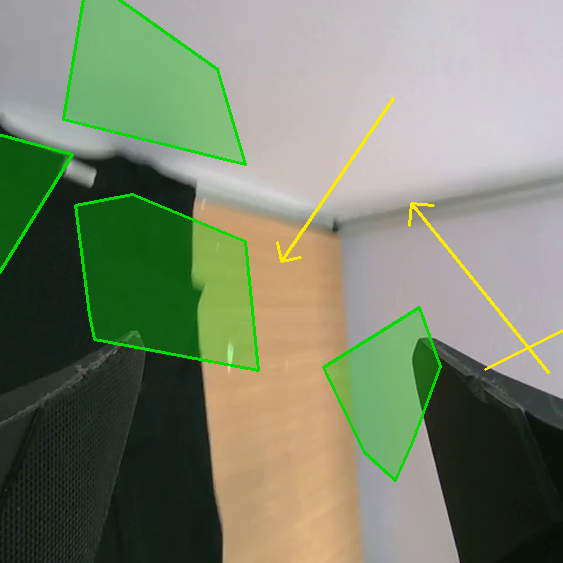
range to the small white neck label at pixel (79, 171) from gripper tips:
13.9 inches.
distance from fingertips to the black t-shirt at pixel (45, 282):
12.1 inches.
